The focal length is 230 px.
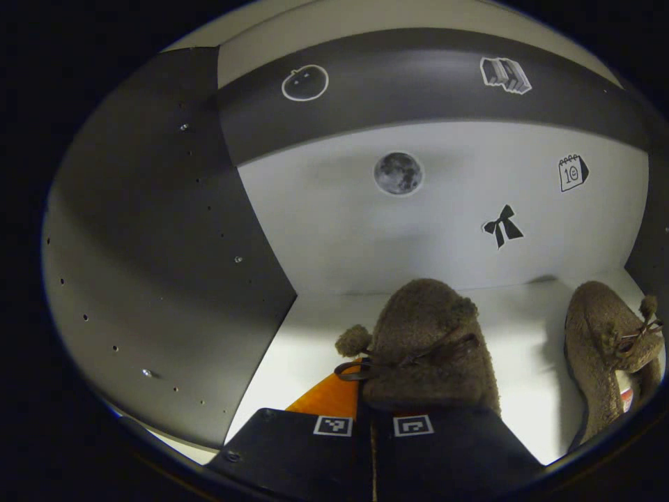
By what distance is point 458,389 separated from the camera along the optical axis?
72 millimetres

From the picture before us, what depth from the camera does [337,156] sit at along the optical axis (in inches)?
6.41

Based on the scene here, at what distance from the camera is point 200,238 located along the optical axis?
172mm

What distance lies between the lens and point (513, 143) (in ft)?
0.35

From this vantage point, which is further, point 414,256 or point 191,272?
point 414,256

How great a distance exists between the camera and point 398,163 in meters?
0.15

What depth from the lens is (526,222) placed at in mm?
142

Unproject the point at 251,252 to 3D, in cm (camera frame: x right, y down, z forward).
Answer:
(-9.2, 0.1, 23.4)

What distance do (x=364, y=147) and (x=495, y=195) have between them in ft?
0.38

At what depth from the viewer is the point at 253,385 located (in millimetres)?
189

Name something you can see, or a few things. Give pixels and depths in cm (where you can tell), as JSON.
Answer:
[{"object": "bow", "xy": [431, 353], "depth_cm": 9.9}, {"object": "white shelf", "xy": [527, 397]}]

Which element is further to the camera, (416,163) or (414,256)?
(414,256)

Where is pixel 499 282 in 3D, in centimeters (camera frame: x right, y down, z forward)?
(17.5, 3.8, 18.9)

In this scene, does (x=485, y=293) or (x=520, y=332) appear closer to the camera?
(x=520, y=332)

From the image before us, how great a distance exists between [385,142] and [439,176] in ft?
0.17

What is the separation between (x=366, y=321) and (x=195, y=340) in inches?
7.05

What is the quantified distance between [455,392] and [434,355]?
2.8 centimetres

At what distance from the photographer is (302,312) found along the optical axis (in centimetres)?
27.7
